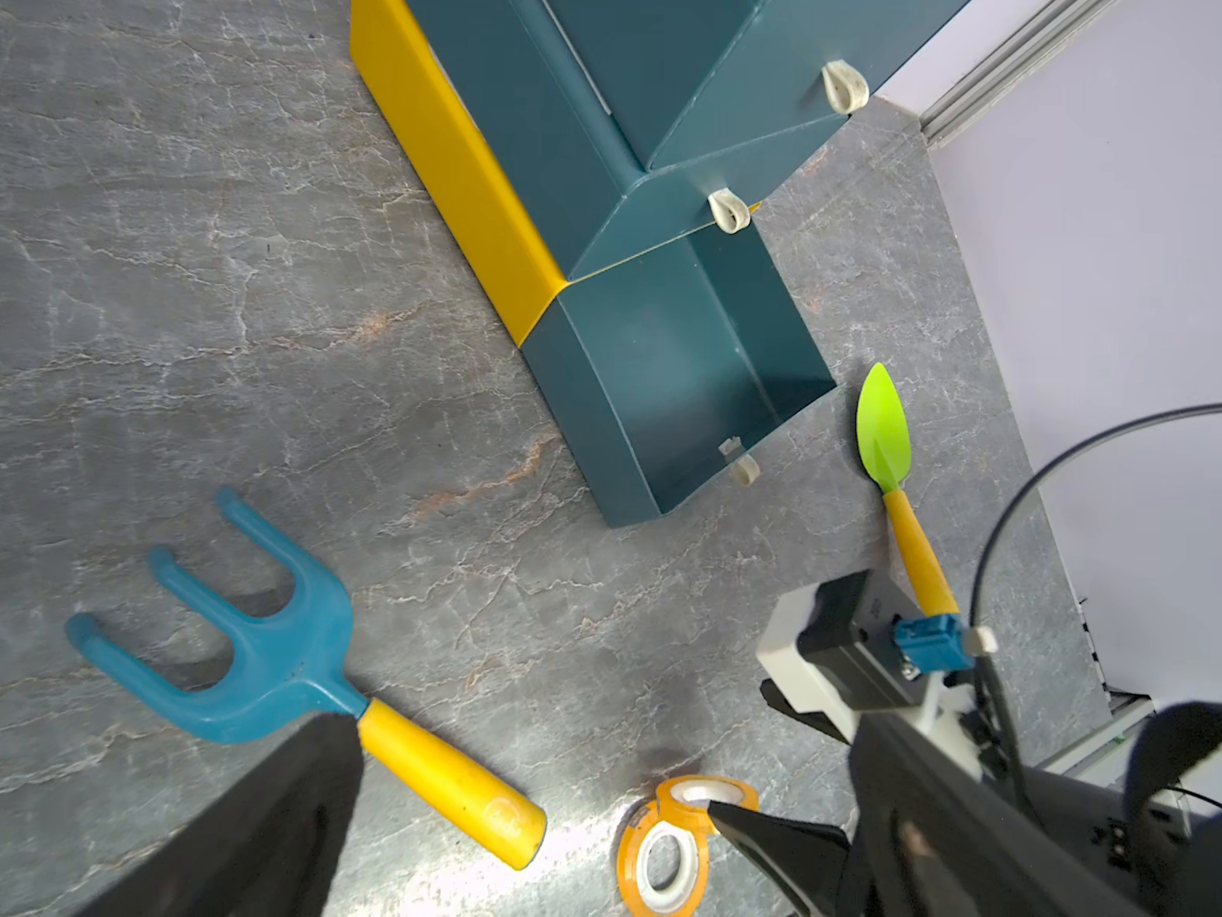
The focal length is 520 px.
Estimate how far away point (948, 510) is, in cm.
49.7
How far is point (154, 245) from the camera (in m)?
0.257
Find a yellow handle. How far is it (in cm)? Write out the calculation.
Pixel: (499, 817)
Opposite edges: (361, 717), (538, 847)
Size in the image = √((538 − 361)² + (847 − 717)²) = 220 px
Actual size ≈ 9.8 cm
Distance from the camera = focal length × actual size ÷ size in the image = 520 × 9.8 ÷ 220 = 23.2 cm
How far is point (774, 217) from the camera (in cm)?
49.2
